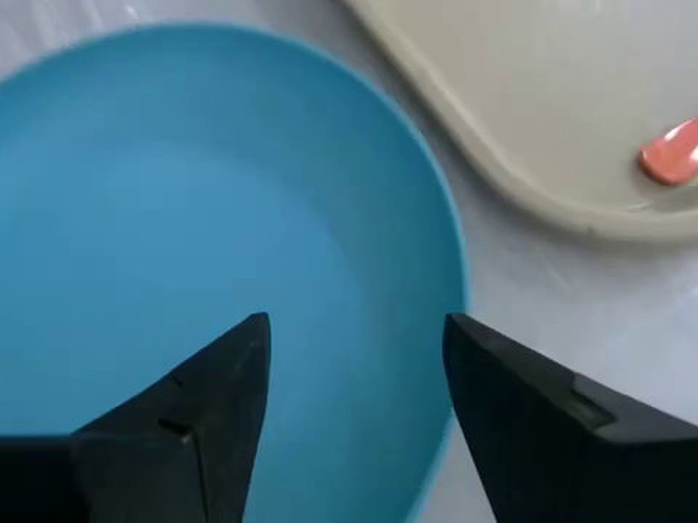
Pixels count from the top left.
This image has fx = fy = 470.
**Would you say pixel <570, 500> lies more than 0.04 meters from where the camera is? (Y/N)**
Y.

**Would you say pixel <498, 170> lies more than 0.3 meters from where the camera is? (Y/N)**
N.

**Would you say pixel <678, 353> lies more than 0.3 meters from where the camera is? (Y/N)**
N.

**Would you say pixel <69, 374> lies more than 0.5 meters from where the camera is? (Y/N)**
N.

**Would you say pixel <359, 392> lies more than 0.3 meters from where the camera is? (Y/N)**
N.

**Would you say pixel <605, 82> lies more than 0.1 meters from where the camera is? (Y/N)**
Y.

